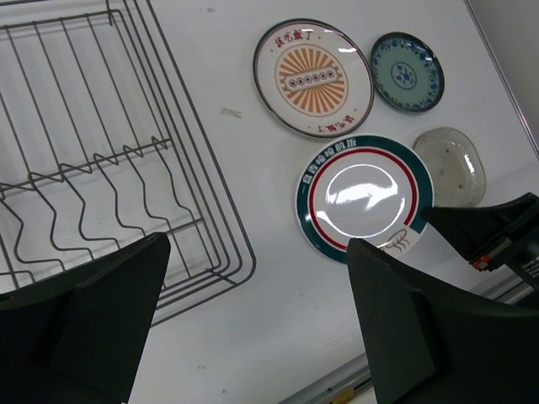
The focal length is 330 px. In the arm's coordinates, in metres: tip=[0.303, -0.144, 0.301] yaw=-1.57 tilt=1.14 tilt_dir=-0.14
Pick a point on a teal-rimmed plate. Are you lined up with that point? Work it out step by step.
Teal-rimmed plate: at (365, 188)
Spot straight below the gripper: (199, 270)
Gap right in the picture ≈ 0.216 m
Gap up in the picture ≈ 0.113 m
Picture right, in the arm's axes = (cos(yaw), sin(yaw)) = (cos(-1.57), sin(-1.57)) = (0.001, -1.000)
Picture up, in the arm's axes = (-sin(yaw), cos(yaw)) = (1.000, 0.001)
Move = gap right · picture right + gap up · picture up = 0.216 · (0.001, -1.000) + 0.113 · (1.000, 0.001) = (0.113, -0.216) m
Goal = tip + move = (0.303, -0.144) + (0.113, -0.216) = (0.416, -0.360) m
Distance to move = √(0.113² + (-0.216)²) = 0.244 m
Lined up (within 0.02 m)? 0.244 ≥ 0.02, so no
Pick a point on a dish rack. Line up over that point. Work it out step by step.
Dish rack: at (109, 162)
Spot straight below the gripper: (199, 270)
Gap right in the picture ≈ -0.118 m
Gap up in the picture ≈ 0.130 m
Picture right, in the arm's axes = (cos(yaw), sin(yaw)) = (cos(-1.57), sin(-1.57)) = (0.001, -1.000)
Picture up, in the arm's axes = (-sin(yaw), cos(yaw)) = (1.000, 0.001)
Move = gap right · picture right + gap up · picture up = -0.118 · (0.001, -1.000) + 0.130 · (1.000, 0.001) = (0.130, 0.118) m
Goal = tip + move = (0.303, -0.144) + (0.130, 0.118) = (0.433, -0.026) m
Distance to move = √(0.130² + 0.118²) = 0.176 m
Already lined up (within 0.02 m)? 0.176 ≥ 0.02, so no
